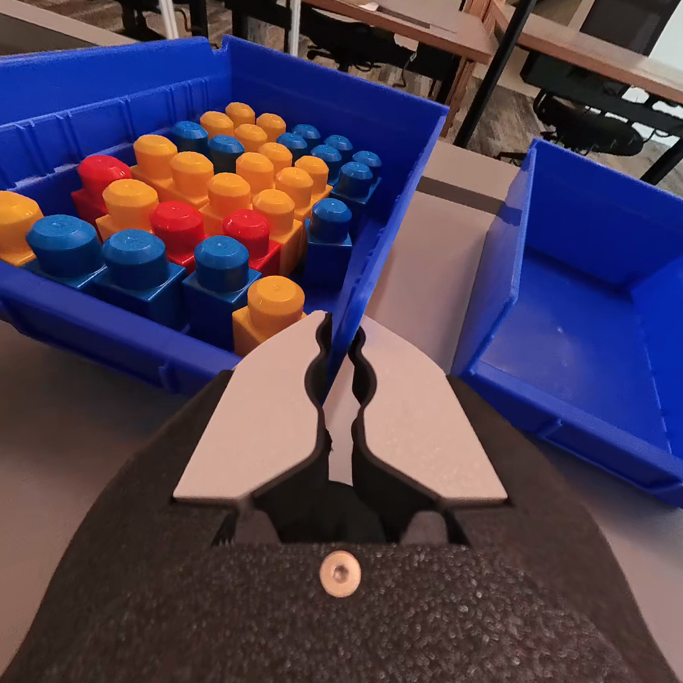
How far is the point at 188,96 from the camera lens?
26.9 centimetres

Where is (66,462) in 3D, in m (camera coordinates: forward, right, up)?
(0.177, -0.145, -0.064)

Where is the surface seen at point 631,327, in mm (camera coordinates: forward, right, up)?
(360, 311, 15)

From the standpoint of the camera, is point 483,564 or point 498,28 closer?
point 483,564

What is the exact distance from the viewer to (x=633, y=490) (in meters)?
0.24

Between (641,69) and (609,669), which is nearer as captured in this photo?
(609,669)

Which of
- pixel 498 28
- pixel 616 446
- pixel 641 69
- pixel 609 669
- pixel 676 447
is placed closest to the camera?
pixel 609 669

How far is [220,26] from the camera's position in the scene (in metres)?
2.81

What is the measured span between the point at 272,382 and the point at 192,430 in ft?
0.07

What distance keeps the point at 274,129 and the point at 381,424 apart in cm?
30.6

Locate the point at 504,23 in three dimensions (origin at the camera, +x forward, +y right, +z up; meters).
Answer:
(1.299, 0.636, 1.241)

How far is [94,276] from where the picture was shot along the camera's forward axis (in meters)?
0.16

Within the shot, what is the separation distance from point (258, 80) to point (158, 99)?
0.340 feet

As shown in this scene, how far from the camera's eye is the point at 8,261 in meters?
0.16

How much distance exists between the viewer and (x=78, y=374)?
20.4cm

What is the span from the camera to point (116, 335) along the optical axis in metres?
0.13

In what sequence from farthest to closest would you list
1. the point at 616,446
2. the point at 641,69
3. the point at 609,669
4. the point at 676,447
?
the point at 641,69 > the point at 676,447 > the point at 616,446 > the point at 609,669

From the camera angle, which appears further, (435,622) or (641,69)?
(641,69)

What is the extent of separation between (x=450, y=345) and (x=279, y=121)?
24.9 cm

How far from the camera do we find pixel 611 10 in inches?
70.24

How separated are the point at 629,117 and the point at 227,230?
1945 mm

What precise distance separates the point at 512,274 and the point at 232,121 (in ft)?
0.83

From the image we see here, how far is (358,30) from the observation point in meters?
1.39
